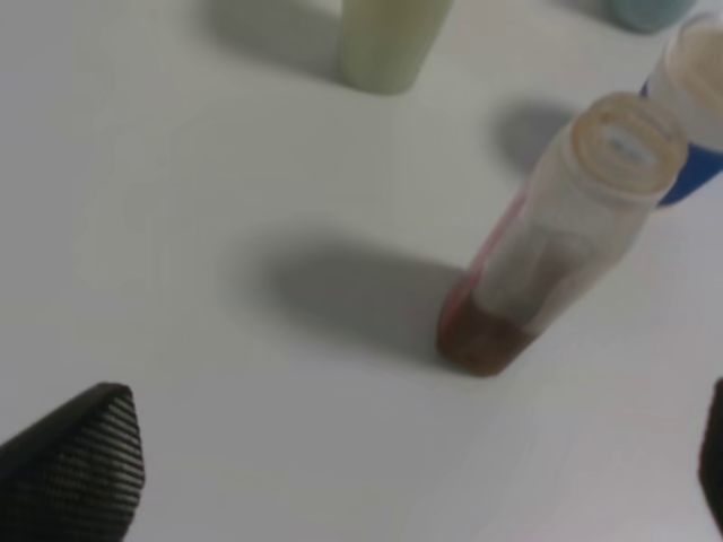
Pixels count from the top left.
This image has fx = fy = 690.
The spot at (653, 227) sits 15.0 inches from the camera.
